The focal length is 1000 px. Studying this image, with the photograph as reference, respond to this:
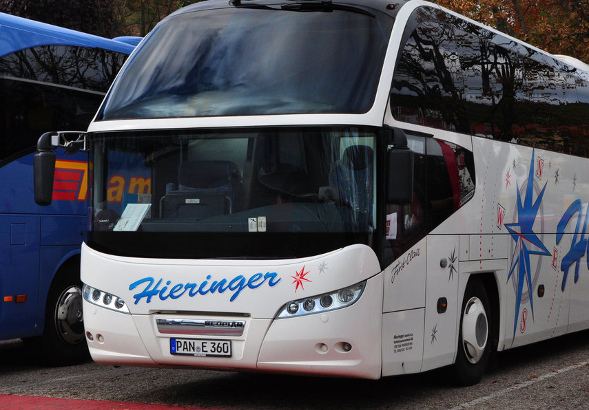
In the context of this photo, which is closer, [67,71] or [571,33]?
[67,71]

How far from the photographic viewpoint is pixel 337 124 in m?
7.69

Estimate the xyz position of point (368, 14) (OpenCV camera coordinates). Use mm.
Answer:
(620, -1604, 8359)

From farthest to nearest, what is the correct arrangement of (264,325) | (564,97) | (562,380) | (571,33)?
(571,33) > (564,97) > (562,380) > (264,325)

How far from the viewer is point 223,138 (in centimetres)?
799

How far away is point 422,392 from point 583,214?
15.0ft

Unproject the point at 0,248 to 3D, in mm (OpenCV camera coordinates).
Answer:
(-2993, 444, 10269)

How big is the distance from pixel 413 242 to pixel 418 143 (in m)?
0.87

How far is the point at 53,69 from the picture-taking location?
11356 mm

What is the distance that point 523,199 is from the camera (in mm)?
10762

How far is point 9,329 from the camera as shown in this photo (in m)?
10.4

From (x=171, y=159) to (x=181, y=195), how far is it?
0.31 metres

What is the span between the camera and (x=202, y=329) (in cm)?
784

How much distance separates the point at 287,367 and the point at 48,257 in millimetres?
4262

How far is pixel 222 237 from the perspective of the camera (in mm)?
7848

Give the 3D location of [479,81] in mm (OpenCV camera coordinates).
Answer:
(1886, -1258, 10095)

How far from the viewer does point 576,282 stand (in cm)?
1253

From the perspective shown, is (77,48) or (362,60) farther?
(77,48)

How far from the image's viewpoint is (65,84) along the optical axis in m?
11.5

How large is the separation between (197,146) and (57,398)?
263cm

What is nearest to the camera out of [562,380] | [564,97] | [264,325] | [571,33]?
[264,325]

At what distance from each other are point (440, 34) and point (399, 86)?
1.41 meters

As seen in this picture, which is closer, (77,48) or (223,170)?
(223,170)
